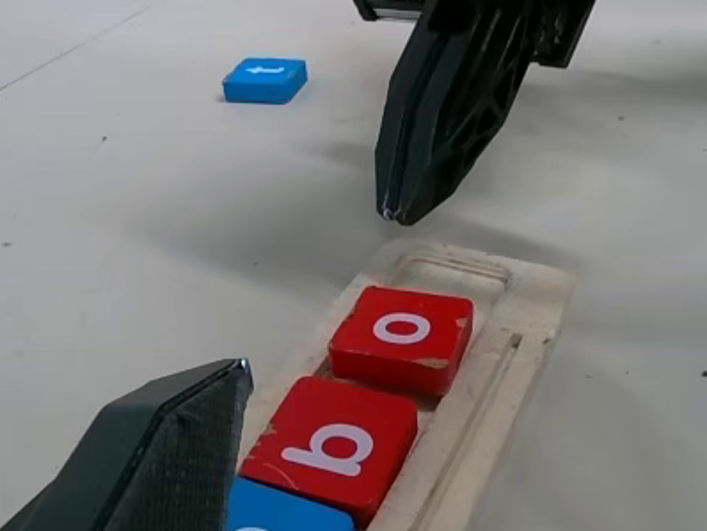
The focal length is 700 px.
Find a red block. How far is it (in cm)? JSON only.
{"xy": [404, 340], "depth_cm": 17.2}
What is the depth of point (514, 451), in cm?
16.7
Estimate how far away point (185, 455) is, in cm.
7.8
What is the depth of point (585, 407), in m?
0.177
